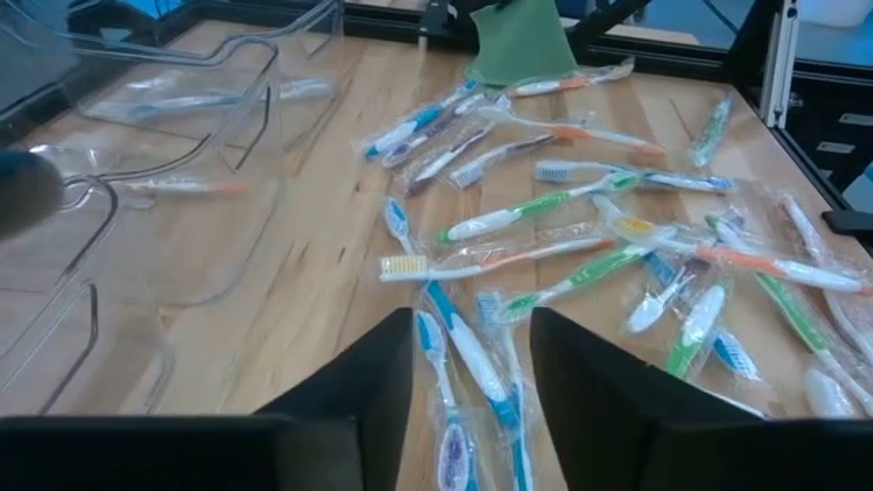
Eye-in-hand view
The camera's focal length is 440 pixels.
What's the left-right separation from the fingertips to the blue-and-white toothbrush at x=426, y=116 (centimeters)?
From here, 2.5 centimeters left.

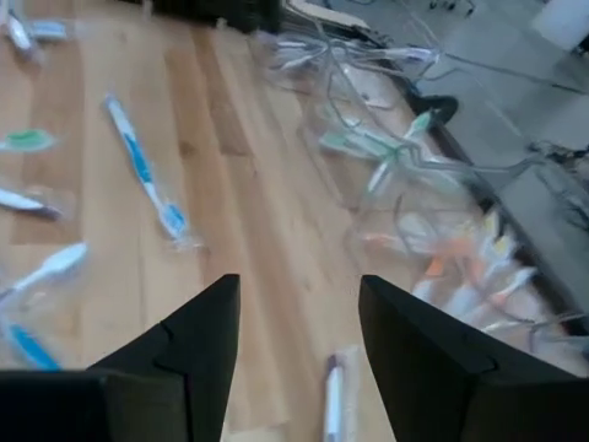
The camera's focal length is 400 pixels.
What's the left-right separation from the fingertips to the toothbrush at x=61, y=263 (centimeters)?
From here, 14.5 centimeters left.

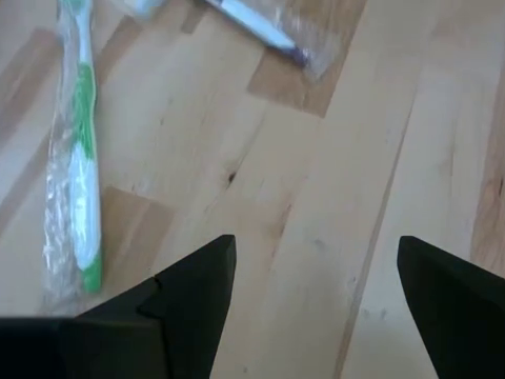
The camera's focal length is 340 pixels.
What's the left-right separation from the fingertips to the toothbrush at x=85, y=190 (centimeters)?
From here, 10.3 centimeters left.

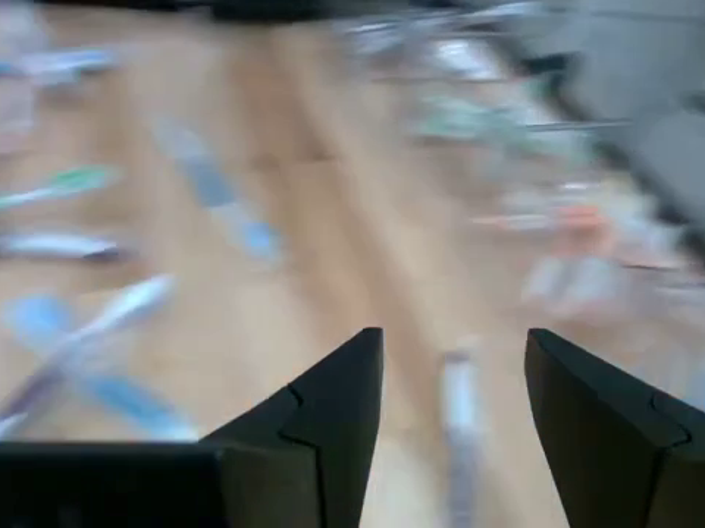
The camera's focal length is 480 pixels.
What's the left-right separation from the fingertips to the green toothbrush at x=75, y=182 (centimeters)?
From here, 26.5 centimeters left.

